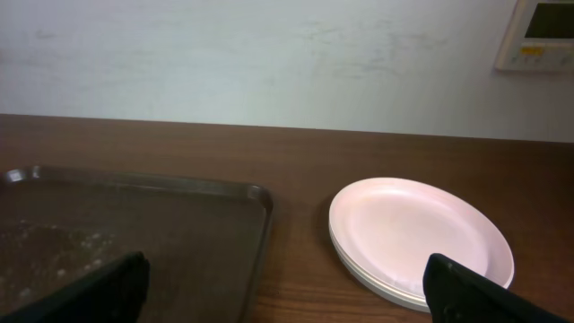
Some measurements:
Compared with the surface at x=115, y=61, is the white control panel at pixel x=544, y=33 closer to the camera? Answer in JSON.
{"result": true}
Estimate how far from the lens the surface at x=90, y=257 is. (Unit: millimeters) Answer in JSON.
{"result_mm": 307}
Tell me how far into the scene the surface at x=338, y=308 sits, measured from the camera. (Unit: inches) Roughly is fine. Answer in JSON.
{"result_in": 10}
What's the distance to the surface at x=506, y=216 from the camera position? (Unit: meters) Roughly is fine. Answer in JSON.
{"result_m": 0.38}
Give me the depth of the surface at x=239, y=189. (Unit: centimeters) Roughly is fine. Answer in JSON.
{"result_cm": 41}
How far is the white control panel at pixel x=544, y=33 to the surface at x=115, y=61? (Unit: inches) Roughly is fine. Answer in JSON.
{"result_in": 31}
